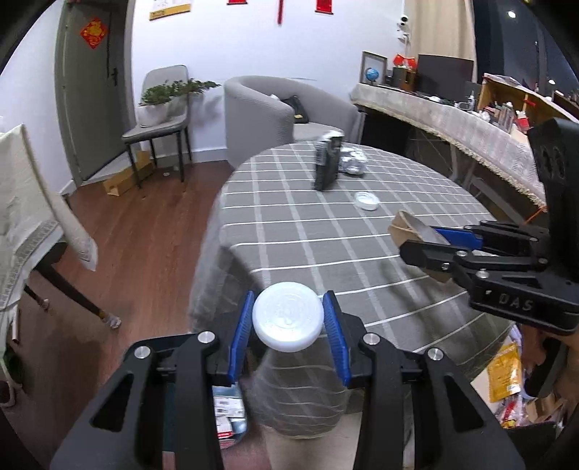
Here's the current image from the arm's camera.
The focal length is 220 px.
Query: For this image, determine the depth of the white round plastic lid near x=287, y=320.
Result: 10.8 centimeters.
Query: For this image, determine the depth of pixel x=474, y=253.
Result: 10.1 centimeters.
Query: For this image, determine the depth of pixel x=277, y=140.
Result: 90.3 centimeters.
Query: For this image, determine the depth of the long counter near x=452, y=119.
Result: 70.9 centimeters.
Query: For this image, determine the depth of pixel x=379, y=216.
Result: 25.6 centimeters.
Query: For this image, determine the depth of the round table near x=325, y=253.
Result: 20.3 centimeters.
